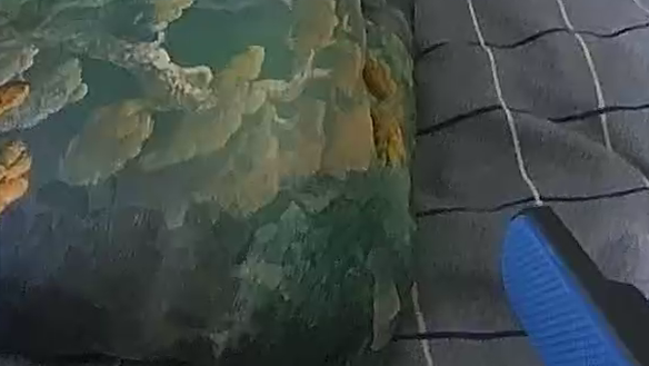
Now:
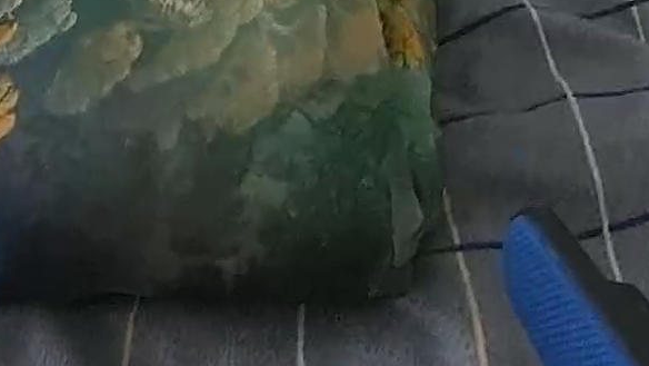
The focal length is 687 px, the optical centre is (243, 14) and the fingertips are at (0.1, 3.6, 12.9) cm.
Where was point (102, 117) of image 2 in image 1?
[113, 192]
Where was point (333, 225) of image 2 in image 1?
[322, 309]
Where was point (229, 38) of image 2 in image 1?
[235, 127]
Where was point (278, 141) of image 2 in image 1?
[276, 229]
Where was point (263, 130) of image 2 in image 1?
[263, 218]
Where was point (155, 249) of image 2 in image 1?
[152, 319]
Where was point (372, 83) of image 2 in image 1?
[362, 180]
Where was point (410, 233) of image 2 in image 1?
[388, 319]
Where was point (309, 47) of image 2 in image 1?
[308, 142]
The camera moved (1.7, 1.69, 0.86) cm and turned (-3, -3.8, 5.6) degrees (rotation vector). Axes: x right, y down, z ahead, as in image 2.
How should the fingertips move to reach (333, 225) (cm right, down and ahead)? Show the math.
Match in image 1: (322, 309)
Lens distortion: too large to triangulate
Depth ≈ 16.9 cm
Right of the camera ≈ 2.3 cm
Down from the camera ≈ 5.4 cm
Offset = (right, down, depth) − fingertips = (2.3, 5.4, 16.9) − (0.1, 3.6, 12.9) = (2.2, 1.8, 4.0) cm
Is that point where the fingertips would close? no
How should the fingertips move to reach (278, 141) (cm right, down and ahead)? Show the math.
Match in image 1: (276, 229)
Lens distortion: small
Corrected for the turn = (276, 229) rotated by (3, 3.8, -5.6) degrees = (340, 185)
Parallax in x = 340 − 278 = 62 px
Pixels from centre = 340 − 243 = 97 px
Depth = (focal length × move right − pixels from centre × move ahead) / parallax = (687 × 1.7 − 97 × 0.86) / 62 = (1167.9 − 83.42) / 62 = 1084.48 / 62 = 17.5 cm
Right of the camera = (x − centre x) × depth / focal length = (278 − 243) × 17.5 / 687 = 0.9 cm
Down from the camera = (y − centre y) × depth / focal length = (141 − 14) × 17.5 / 687 = 3.2 cm
Offset = (right, down, depth) − fingertips = (0.9, 3.2, 17.5) − (0.1, 3.6, 12.9) = (0.8, -0.4, 4.6) cm
Is that point where the fingertips would close? no
